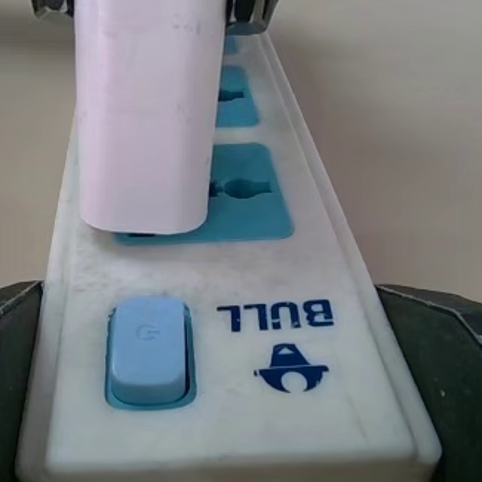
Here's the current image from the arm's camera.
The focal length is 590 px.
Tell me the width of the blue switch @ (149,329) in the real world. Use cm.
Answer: 1.1 cm
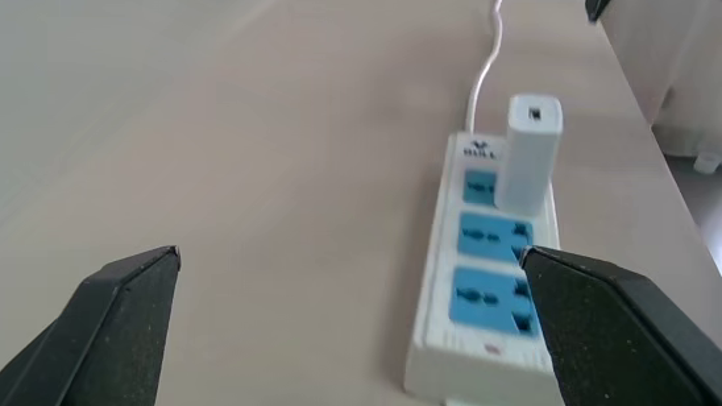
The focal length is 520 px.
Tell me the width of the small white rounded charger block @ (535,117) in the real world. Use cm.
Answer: 2.1 cm
